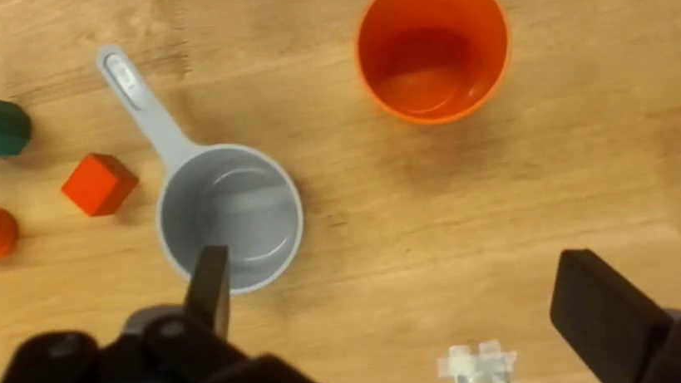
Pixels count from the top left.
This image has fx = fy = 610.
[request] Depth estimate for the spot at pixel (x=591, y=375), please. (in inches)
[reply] 15.4 inches.
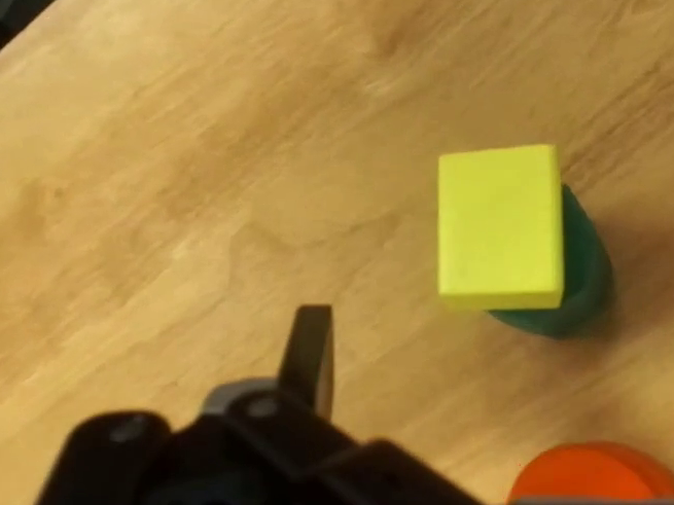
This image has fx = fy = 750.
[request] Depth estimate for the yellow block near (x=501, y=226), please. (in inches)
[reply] 6.6 inches.
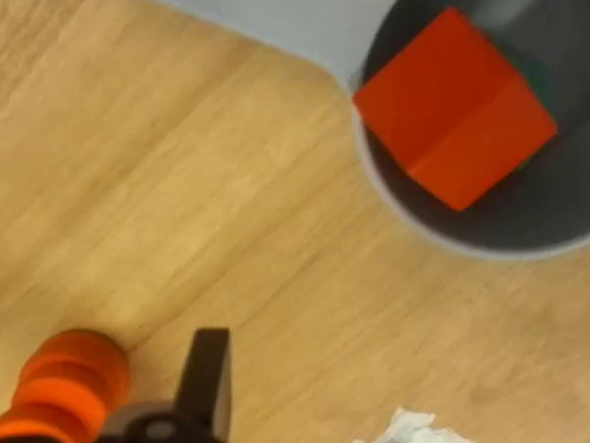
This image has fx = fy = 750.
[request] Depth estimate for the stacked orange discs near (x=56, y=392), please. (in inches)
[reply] 10.1 inches.
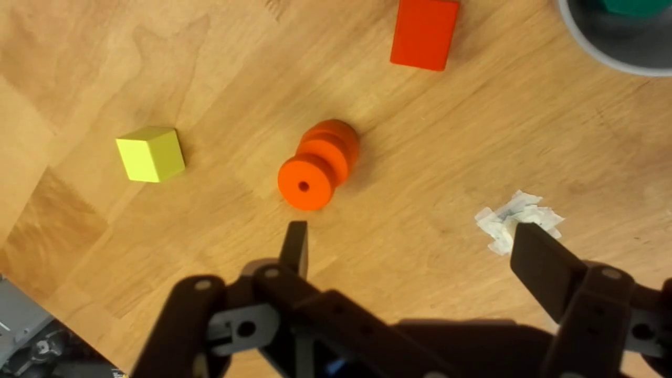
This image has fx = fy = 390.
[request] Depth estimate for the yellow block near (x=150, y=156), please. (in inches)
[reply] 11.1 inches.
